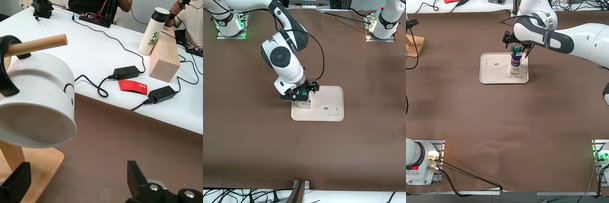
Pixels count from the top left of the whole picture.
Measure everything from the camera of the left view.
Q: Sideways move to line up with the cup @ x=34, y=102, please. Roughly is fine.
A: 4 centimetres to the left
